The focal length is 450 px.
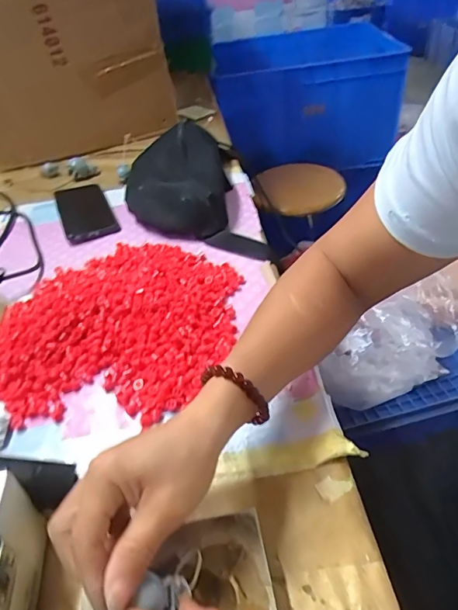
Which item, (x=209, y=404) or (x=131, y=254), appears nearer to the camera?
(x=209, y=404)

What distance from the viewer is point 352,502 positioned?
1.079ft

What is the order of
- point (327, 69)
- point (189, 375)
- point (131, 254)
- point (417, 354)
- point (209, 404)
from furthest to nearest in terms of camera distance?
point (327, 69) → point (417, 354) → point (131, 254) → point (189, 375) → point (209, 404)

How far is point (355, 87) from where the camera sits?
5.176 ft

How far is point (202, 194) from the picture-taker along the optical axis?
60.2 cm

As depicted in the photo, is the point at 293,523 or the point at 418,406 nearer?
the point at 293,523

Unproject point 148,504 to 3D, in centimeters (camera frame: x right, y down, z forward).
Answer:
(-4.3, 10.7, 24.4)

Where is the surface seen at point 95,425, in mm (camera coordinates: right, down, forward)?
(-119, 108, 407)

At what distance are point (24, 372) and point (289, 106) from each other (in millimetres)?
1285

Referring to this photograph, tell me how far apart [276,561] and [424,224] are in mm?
243

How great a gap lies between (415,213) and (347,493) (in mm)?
205

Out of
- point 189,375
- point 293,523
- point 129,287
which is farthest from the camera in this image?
point 129,287

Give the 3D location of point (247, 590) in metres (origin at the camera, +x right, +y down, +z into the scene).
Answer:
(0.011, 0.170, 0.270)

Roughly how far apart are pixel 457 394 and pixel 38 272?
2.471ft

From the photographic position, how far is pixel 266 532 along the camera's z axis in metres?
0.317

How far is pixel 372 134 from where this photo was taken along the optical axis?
65.79 inches

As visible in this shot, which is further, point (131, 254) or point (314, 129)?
point (314, 129)

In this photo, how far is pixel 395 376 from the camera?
78.1cm

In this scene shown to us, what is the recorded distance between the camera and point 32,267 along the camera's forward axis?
615 millimetres

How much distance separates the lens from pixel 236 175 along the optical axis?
785mm

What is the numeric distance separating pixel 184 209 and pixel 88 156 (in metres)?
0.430

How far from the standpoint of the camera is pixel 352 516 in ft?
1.045

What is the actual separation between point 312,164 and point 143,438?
1.473 m
